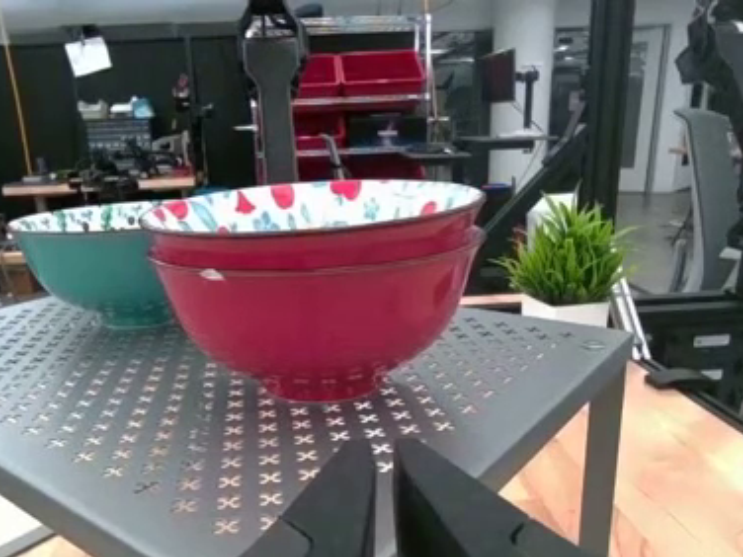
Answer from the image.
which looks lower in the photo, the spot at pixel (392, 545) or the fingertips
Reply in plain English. In the photo, the spot at pixel (392, 545) appears lower than the fingertips.
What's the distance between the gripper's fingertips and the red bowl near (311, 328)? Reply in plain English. The fingertips are 84 millimetres from the red bowl near (311, 328).
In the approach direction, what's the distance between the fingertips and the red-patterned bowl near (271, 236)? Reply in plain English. Estimated 80 millimetres.
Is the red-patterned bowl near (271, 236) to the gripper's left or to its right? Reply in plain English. The answer is left.
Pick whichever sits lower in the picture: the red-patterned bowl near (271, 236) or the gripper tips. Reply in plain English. In the picture, the gripper tips appear lower than the red-patterned bowl near (271, 236).
